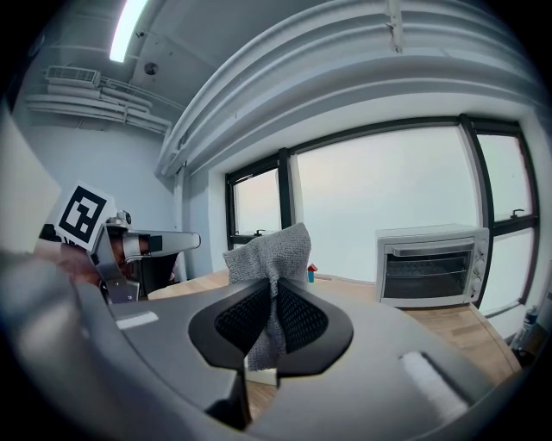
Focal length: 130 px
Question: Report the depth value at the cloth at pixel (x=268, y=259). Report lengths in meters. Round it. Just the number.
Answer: 0.1

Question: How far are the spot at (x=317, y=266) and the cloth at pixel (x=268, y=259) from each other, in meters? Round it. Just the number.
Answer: 1.1

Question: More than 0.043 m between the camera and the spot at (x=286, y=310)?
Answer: Yes.

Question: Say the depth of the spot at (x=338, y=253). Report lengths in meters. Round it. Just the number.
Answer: 1.0

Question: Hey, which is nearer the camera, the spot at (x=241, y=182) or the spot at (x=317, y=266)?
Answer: spot at (x=317, y=266)

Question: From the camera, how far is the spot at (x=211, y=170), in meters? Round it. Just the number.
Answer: 1.5

